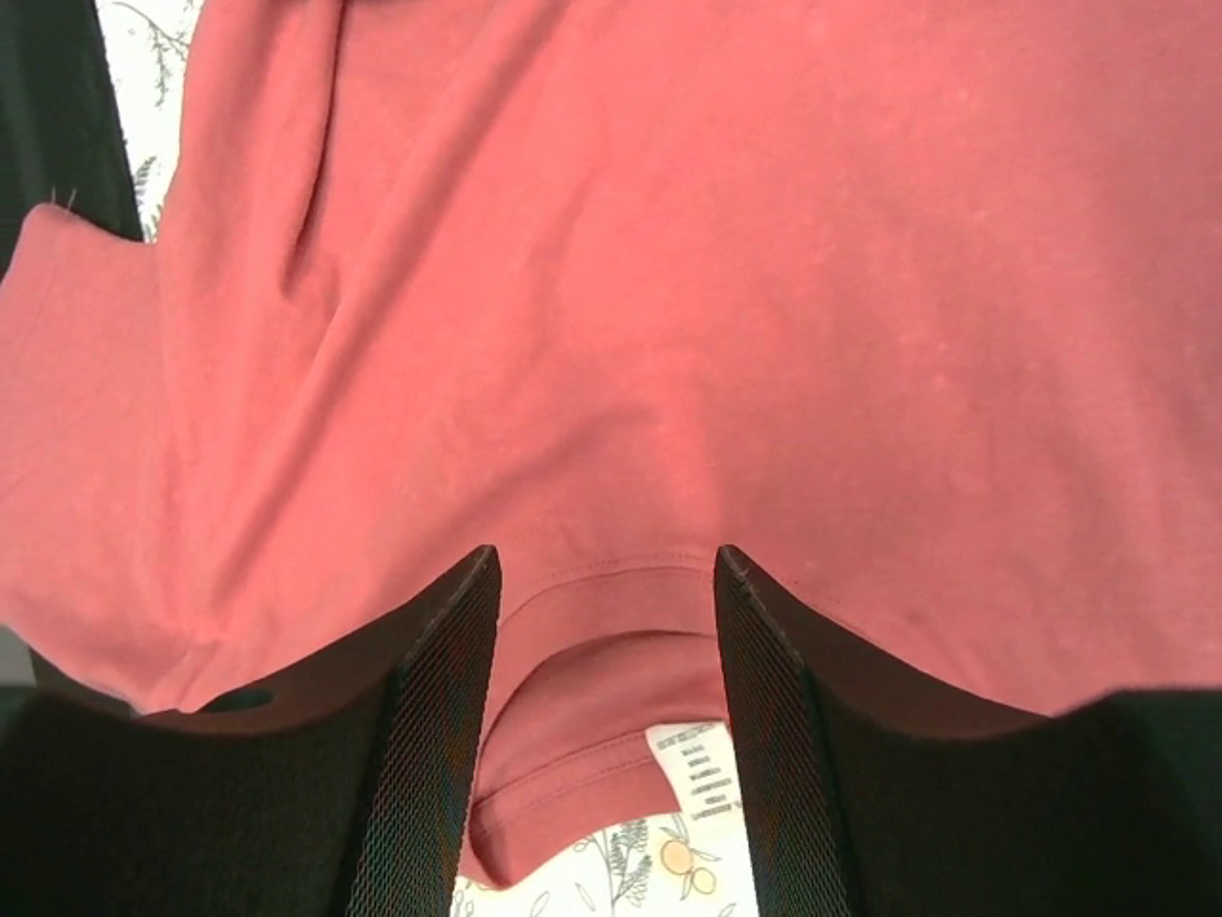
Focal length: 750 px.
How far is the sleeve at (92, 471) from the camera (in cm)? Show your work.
Actual span: about 19.3 cm
Opposite edges: (92, 226), (92, 686)
Span in the image = 686 - 226 = 460 px
Distance = focal length * actual span / span in the image = 750 * 19.3 / 460 = 31.5 cm
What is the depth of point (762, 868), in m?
0.102
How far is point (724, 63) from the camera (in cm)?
22.3
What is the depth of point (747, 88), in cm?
22.1
